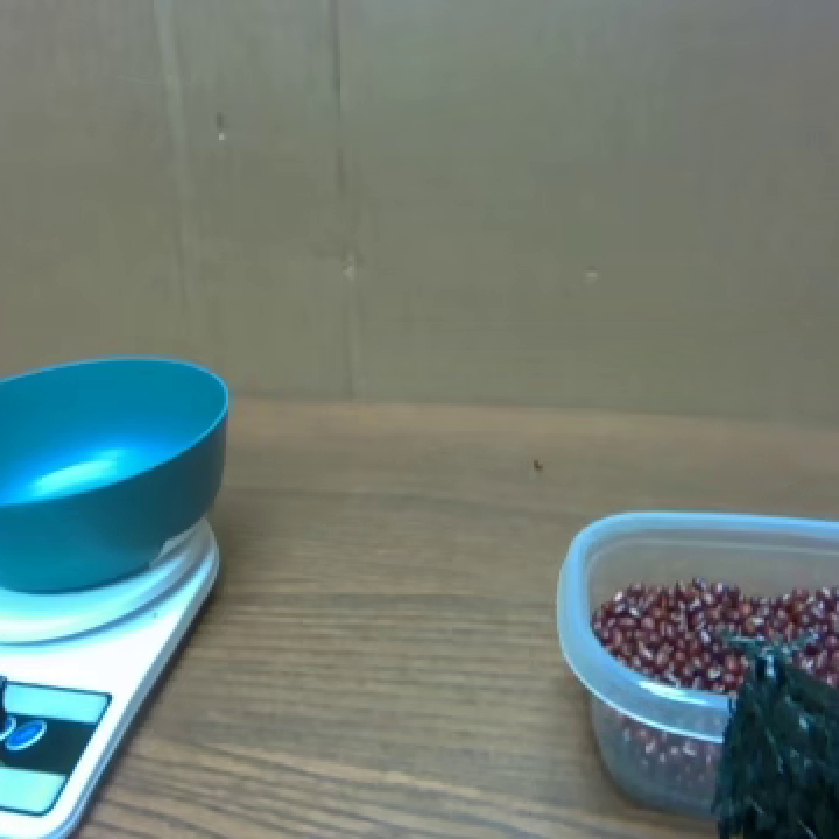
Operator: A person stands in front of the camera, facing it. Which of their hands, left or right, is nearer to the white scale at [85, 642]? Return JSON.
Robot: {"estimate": "right"}
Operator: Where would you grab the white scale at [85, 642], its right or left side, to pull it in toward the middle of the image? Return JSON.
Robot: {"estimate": "right"}
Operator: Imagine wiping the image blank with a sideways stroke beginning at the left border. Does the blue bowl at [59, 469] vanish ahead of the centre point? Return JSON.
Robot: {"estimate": "yes"}
